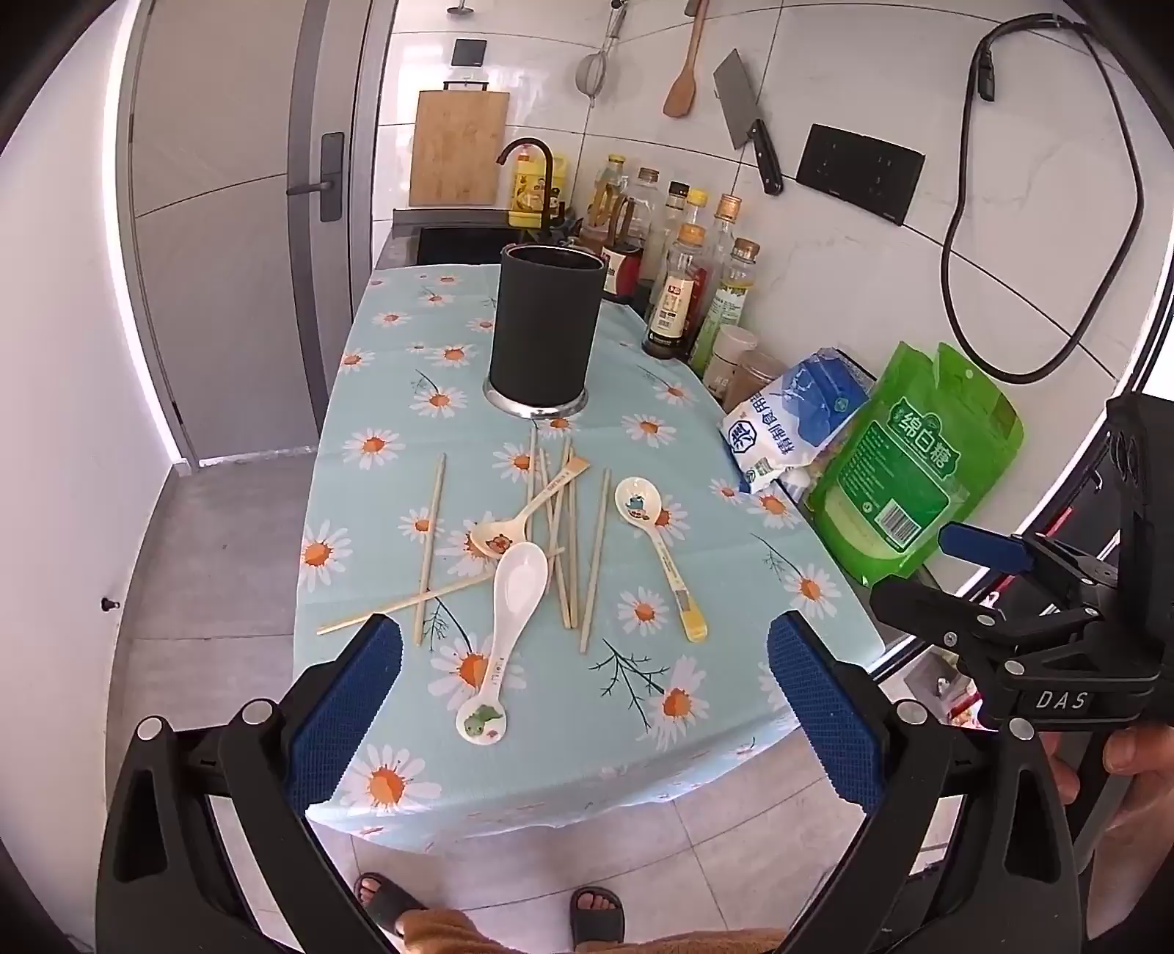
From this photo, how wide is the black cup located at (548, 286)?
4 inches

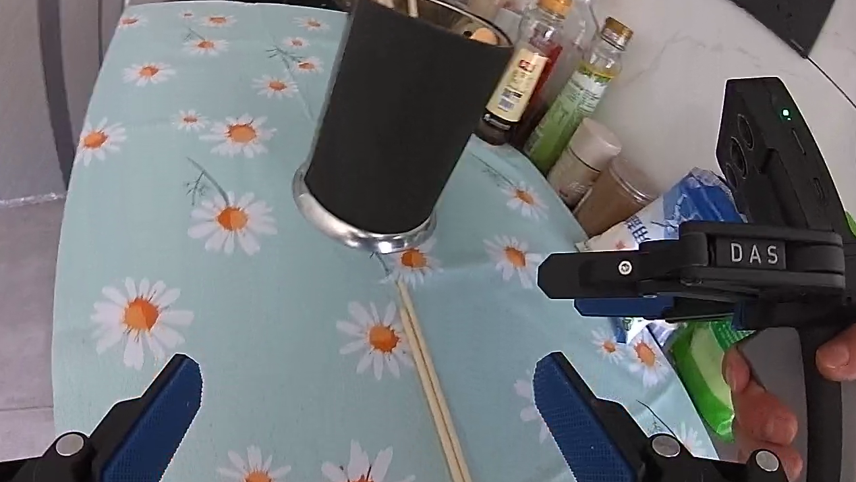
From this photo, how wide is the black utensil holder located at (411, 88)?
4 inches

